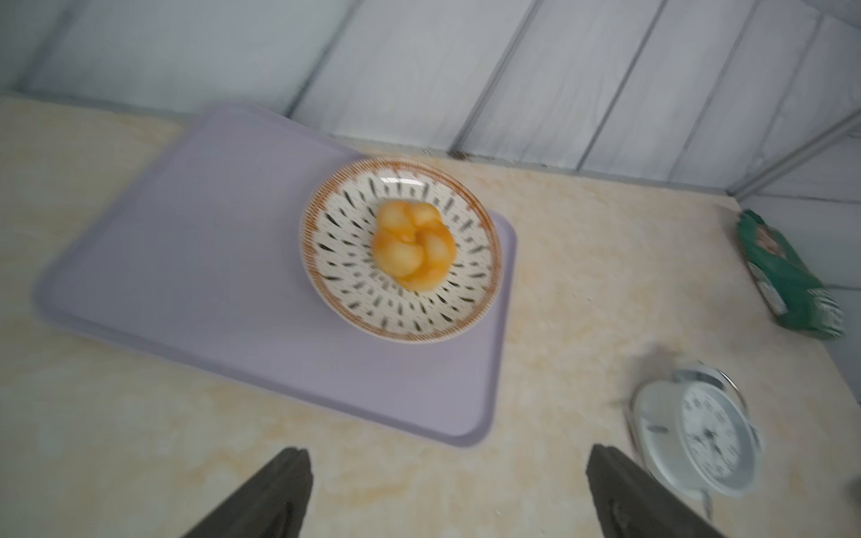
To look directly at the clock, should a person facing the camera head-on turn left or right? left
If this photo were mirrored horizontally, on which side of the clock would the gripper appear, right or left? right
